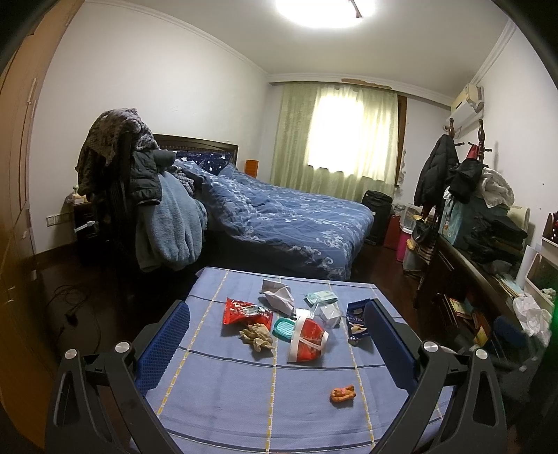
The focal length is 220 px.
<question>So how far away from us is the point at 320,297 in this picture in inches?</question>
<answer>The depth is 21.8 inches.</answer>
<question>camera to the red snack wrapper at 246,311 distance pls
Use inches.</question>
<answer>17.5 inches or so.</answer>
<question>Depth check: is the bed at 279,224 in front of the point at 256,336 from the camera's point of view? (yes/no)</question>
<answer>No.</answer>
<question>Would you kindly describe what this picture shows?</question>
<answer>A gripper's two fingers reach over a cloth-covered surface scattered with small packs and other items, in a room with furniture and hanging clothes.</answer>
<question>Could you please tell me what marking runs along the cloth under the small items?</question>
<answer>It has thin, yellowish lines running along it.</answer>
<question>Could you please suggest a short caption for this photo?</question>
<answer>Gripper over items in a bedroom</answer>
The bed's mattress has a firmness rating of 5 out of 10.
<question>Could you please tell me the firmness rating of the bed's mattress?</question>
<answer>5 out of 10</answer>
